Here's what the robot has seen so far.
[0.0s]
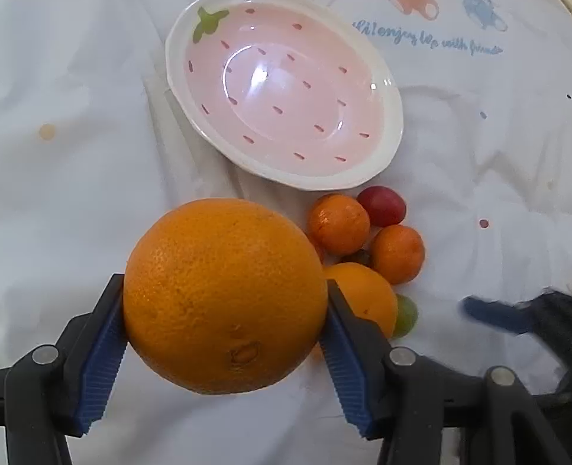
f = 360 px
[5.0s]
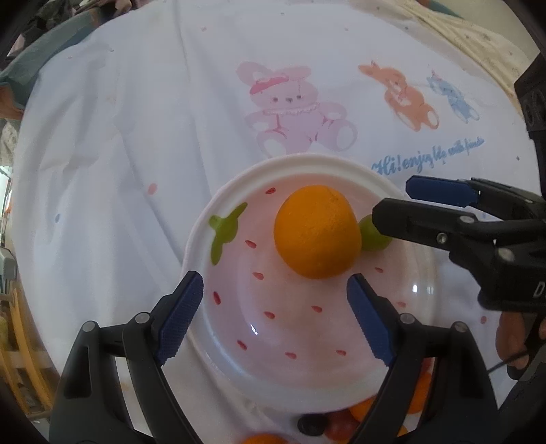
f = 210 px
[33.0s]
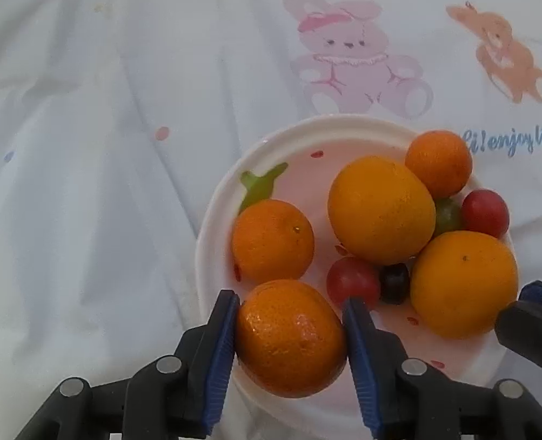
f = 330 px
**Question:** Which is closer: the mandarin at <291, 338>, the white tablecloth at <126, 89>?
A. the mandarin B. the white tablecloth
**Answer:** A. the mandarin

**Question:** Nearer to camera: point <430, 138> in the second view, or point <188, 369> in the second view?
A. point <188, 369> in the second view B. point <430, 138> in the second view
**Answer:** A. point <188, 369> in the second view

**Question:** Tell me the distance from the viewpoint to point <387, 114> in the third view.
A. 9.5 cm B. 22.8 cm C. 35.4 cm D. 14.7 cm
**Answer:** B. 22.8 cm

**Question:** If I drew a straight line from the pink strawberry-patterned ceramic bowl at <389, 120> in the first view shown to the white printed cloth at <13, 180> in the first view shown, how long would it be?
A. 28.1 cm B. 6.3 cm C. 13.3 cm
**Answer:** A. 28.1 cm

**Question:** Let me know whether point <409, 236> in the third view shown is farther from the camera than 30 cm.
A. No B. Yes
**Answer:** A. No

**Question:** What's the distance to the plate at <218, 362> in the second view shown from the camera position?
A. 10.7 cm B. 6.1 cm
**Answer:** A. 10.7 cm

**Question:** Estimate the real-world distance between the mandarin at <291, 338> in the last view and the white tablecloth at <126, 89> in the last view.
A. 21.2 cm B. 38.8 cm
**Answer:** A. 21.2 cm

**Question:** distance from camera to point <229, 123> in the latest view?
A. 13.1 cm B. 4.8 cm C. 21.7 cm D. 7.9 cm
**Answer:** C. 21.7 cm

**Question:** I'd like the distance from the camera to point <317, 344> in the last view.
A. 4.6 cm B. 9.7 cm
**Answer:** B. 9.7 cm

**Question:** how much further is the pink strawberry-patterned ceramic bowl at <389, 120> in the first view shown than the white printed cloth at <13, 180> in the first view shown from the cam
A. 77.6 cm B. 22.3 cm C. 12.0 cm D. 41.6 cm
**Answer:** C. 12.0 cm

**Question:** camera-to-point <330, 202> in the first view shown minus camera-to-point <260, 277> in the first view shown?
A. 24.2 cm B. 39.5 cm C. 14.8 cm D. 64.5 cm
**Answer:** C. 14.8 cm

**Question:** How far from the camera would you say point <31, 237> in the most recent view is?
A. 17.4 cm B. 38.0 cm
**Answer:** A. 17.4 cm

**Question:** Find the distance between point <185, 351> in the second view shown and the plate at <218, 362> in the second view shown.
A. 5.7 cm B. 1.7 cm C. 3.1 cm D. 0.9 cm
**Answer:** C. 3.1 cm

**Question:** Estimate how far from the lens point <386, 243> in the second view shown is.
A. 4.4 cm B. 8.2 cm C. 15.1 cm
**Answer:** C. 15.1 cm

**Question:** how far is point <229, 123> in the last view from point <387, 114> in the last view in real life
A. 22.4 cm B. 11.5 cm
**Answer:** B. 11.5 cm

